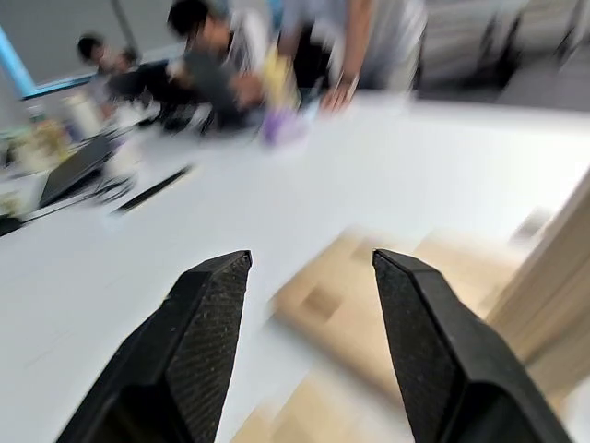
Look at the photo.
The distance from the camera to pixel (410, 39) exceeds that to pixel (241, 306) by 884mm.
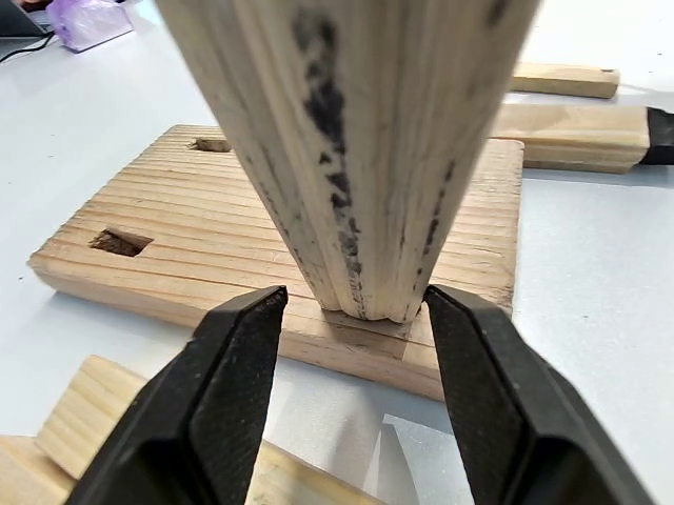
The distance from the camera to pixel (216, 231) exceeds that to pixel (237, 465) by 95mm.
